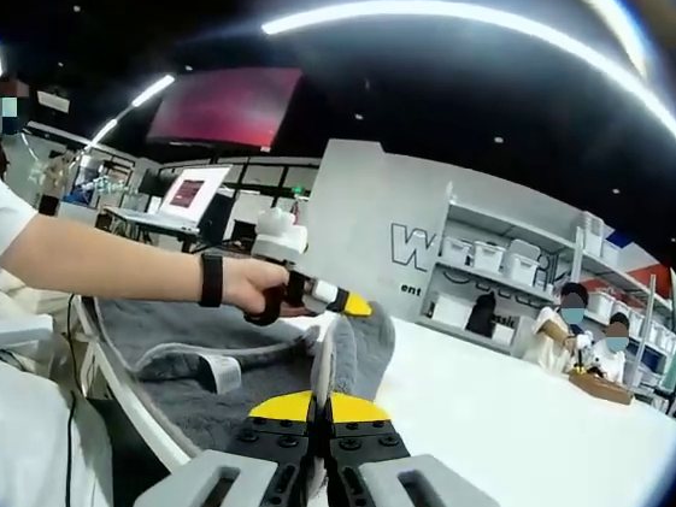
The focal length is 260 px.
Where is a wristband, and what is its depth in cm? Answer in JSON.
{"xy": [211, 264], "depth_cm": 28.4}
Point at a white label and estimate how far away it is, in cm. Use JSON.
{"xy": [224, 367], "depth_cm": 22.2}
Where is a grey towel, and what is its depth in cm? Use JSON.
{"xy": [145, 336], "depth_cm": 23.9}
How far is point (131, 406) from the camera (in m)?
0.144
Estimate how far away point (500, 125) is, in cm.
164.8
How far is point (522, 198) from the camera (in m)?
2.121
